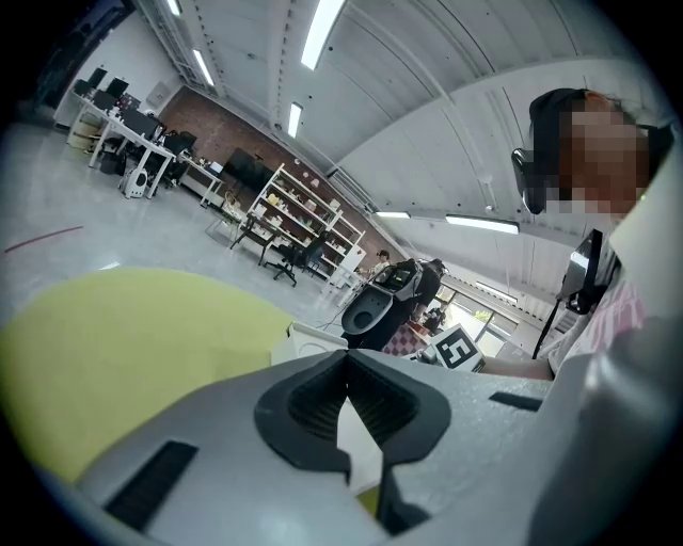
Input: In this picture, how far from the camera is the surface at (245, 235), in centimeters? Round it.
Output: Around 245 cm.
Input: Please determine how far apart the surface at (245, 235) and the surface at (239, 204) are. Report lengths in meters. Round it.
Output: ~2.10 m
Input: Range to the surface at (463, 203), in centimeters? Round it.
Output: The camera is 220 cm from the surface at (463, 203).
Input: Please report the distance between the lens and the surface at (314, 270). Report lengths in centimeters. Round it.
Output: Around 439 cm.
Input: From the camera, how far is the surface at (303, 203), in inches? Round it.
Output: About 166 in from the camera.
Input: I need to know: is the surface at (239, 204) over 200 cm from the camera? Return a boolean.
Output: true
